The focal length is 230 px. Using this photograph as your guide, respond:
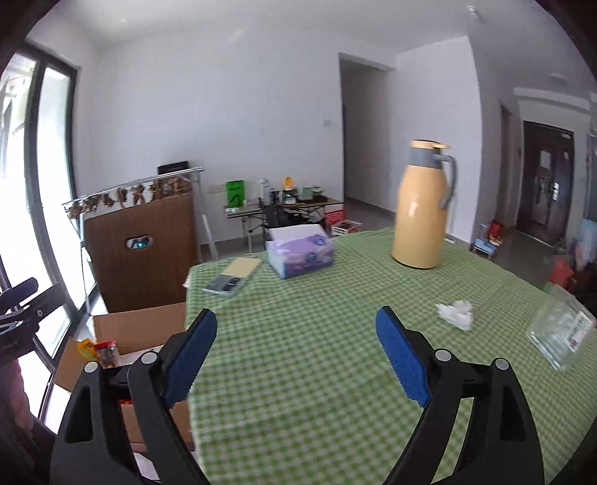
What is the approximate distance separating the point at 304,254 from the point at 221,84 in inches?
93.71

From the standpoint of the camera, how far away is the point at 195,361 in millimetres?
86

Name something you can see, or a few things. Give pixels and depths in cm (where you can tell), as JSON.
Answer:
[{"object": "purple tissue box", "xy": [300, 253], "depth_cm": 50.5}, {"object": "small scale", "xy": [231, 278], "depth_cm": 50.6}, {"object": "crumpled white tissue", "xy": [457, 315], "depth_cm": 31.6}, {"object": "upright yellow thermos jug", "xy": [424, 209], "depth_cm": 47.0}, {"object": "clear plastic container", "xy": [561, 332]}]

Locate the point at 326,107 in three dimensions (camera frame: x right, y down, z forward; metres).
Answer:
(0.360, -1.704, 2.427)

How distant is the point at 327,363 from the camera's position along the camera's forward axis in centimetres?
29.2

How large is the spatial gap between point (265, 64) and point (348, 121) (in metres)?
2.394

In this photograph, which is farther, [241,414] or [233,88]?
[233,88]

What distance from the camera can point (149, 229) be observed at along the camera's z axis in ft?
1.981

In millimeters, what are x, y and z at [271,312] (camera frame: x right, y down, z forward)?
(-48, 120, 406)

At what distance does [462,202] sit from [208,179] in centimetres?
295.9

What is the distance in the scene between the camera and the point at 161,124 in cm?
182.8

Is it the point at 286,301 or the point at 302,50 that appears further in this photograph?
the point at 302,50

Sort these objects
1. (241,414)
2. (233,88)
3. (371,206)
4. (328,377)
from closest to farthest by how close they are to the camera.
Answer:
(241,414)
(328,377)
(233,88)
(371,206)

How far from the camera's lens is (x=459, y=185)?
2.224 m

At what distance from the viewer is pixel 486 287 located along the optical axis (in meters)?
0.405

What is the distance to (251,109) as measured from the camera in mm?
2136

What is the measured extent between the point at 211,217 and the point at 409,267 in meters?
2.276

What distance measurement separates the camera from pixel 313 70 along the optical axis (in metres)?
2.180
